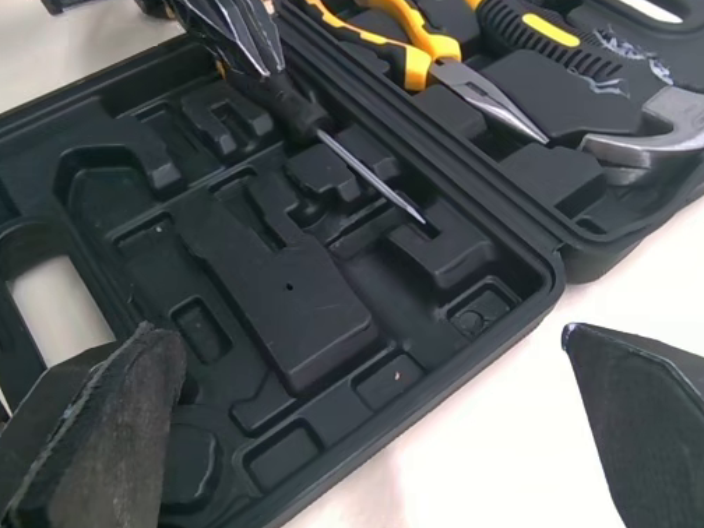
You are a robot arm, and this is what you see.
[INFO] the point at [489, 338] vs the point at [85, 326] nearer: point at [489, 338]
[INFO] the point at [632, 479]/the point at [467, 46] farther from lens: point at [467, 46]
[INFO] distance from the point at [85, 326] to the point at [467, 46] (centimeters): 22.8
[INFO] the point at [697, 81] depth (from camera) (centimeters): 26.8
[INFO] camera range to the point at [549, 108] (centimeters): 25.7
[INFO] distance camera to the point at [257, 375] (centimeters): 19.6
